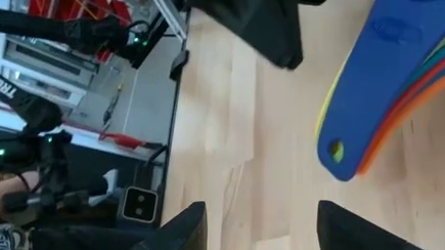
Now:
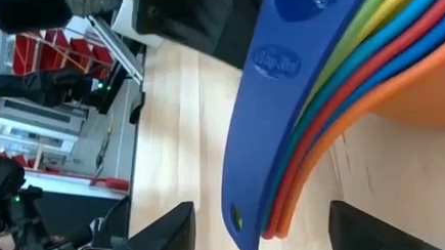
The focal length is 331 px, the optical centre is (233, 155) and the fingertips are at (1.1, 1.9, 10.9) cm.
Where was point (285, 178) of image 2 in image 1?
[385, 125]
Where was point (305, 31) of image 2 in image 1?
[428, 9]
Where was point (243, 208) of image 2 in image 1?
[344, 143]
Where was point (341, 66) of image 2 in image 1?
out of view
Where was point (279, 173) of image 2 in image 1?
[383, 120]
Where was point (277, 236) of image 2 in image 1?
[359, 173]
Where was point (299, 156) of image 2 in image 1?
[397, 108]
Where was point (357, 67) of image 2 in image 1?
out of view
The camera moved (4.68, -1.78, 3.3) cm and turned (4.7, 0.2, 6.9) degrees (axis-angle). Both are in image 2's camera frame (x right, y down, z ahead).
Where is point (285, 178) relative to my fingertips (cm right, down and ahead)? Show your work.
Match in image 1: (385, 125)
Lens distortion: small
Without the rotation = (385, 125) rotated by (-4.7, -0.2, -6.9) degrees = (380, 134)
Parallax in x = 380 - 285 = 95 px
Pixels from centre = 380 - 233 = 147 px
Depth = (focal length * move right - pixels from centre * move ahead) / parallax = (331 * 4.68 - 147 * 3.3) / 95 = (1549.08 - 485.1) / 95 = 1063.98 / 95 = 11.2 cm
Right of the camera = (x - centre x) * depth / focal length = (285 - 233) * 11.2 / 331 = 1.8 cm
Down from the camera = (y - centre y) * depth / focal length = (178 - 155) * 11.2 / 331 = 0.8 cm
From the fingertips = (right, down, depth) - fingertips = (1.8, 0.8, 11.2) - (1.1, 1.9, 10.9) = (0.7, -1.1, 0.3) cm
Between the fingers? maybe
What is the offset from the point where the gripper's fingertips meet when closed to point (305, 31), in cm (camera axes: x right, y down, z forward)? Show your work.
Match in image 1: (428, 9)
Lens distortion: small
Without the rotation = (428, 9) rotated by (-4.7, -0.2, -6.9) degrees = (403, 19)
Parallax in x = 403 - 305 = 98 px
Pixels from centre = 403 - 233 = 170 px
Depth = (focal length * move right - pixels from centre * move ahead) / parallax = (331 * 4.68 - 170 * 3.3) / 98 = (1549.08 - 561) / 98 = 988.08 / 98 = 10.1 cm
Right of the camera = (x - centre x) * depth / focal length = (305 - 233) * 10.1 / 331 = 2.2 cm
Down from the camera = (y - centre y) * depth / focal length = (31 - 155) * 10.1 / 331 = -3.8 cm
From the fingertips = (right, down, depth) - fingertips = (2.2, -3.8, 10.1) - (1.1, 1.9, 10.9) = (1.1, -5.7, -0.8) cm
Between the fingers? no
